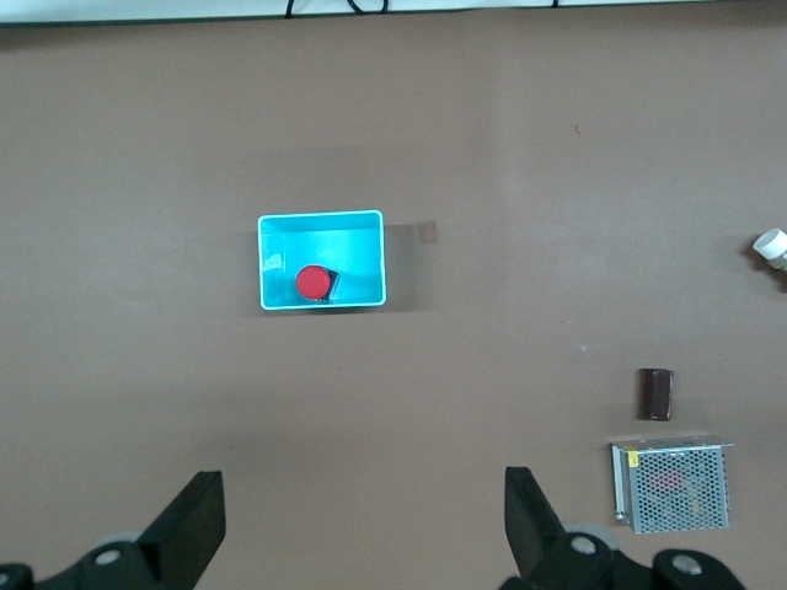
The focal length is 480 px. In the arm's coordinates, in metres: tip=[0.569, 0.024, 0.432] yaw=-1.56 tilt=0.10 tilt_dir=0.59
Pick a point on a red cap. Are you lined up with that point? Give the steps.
Red cap: at (312, 283)
Spot straight below the gripper: (409, 347)
Gap right in the image ≈ -0.102 m
Gap up in the image ≈ 0.081 m
Image right, in the arm's axes = (cos(yaw), sin(yaw)) = (cos(-1.56), sin(-1.56)) = (0.011, -1.000)
Image up, in the arm's axes = (-sin(yaw), cos(yaw)) = (1.000, 0.011)
Move = gap right × image right + gap up × image up = -0.102 × (0.011, -1.000) + 0.081 × (1.000, 0.011) = (0.080, 0.103) m
New position = tip + move = (0.569, 0.024) + (0.080, 0.103) = (0.649, 0.127) m
Length of the move = √(0.080² + 0.103²) = 0.130 m
Lined up (within 0.02 m)? 0.130 ≥ 0.02, so no
